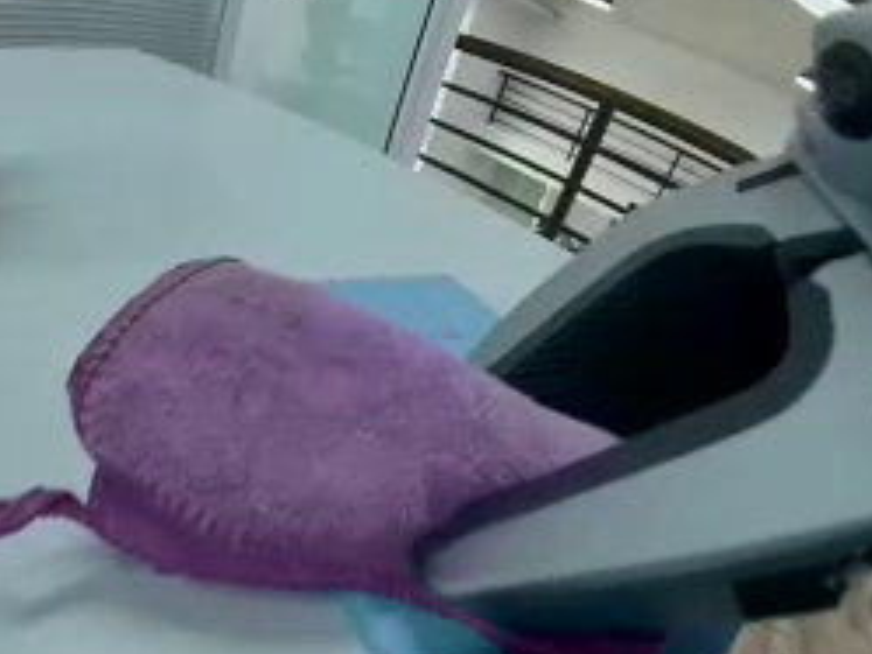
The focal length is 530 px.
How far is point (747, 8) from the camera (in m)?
2.790
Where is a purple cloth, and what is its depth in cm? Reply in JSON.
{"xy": [274, 435], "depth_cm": 9.5}
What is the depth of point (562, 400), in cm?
13.2
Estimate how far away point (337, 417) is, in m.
0.098
